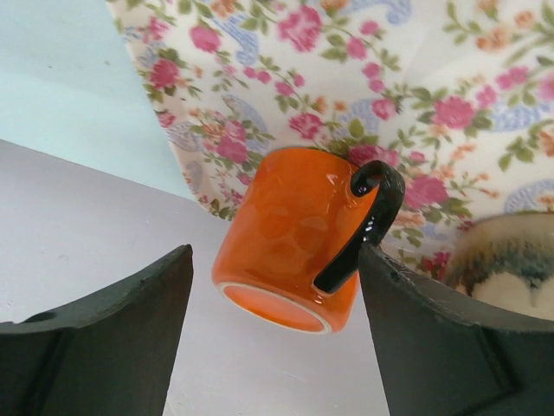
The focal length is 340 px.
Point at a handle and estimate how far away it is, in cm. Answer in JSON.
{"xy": [376, 173], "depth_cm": 16.2}
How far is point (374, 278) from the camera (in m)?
0.124
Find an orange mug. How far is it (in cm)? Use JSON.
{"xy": [286, 266], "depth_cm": 16.8}
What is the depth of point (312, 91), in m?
0.165
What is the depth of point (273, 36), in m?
0.149
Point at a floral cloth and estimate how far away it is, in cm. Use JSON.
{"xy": [435, 88], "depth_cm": 14.2}
